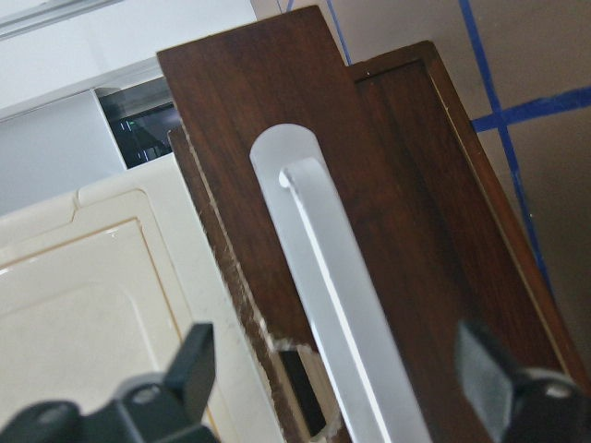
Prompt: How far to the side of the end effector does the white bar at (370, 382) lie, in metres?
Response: 0.012m right

